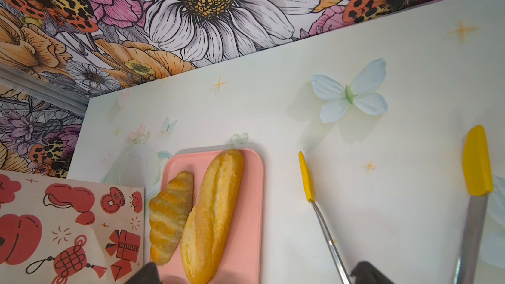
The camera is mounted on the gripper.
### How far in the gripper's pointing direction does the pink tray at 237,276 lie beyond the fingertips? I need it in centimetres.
13 centimetres.

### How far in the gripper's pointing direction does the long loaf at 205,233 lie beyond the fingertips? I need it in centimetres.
15 centimetres.

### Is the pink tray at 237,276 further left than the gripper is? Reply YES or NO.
YES.

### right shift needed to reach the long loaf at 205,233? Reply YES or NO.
NO.

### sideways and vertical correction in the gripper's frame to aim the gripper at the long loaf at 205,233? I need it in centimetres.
8 centimetres left, 14 centimetres down.

